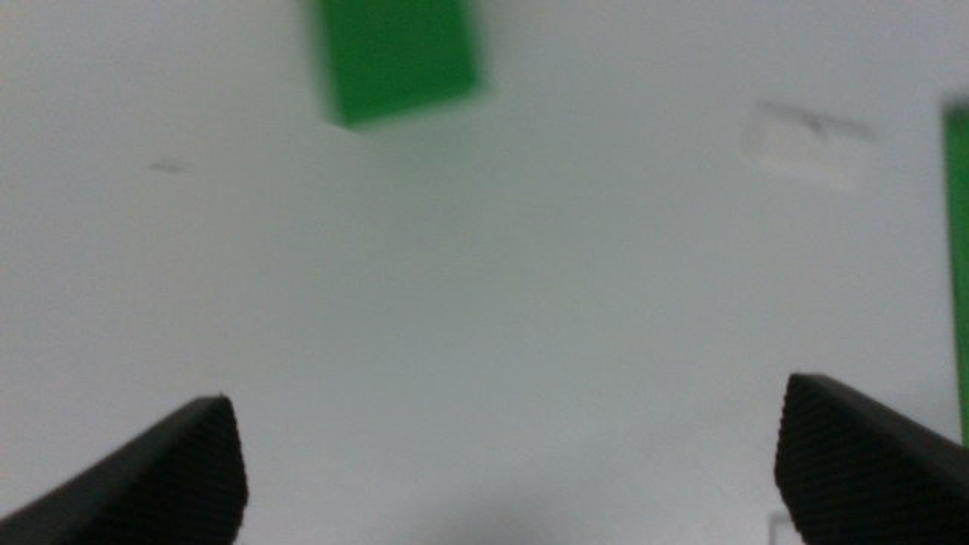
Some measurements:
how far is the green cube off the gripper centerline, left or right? Centering the tool tip on the green cube calls for a sideways translation of 0.034 m to the left.
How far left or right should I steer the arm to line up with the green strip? The lateral offset of the green strip from the gripper fingertips is 0.194 m to the right.
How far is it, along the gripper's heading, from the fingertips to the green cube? Measured along the approach axis, the fingertips are short of the green cube by 0.124 m.
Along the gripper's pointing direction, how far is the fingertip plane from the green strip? The remaining forward travel before the fingers are even with the green strip is 0.176 m.
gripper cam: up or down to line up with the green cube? As shown by the wrist cam, the gripper reaches the green cube in aim by moving up.
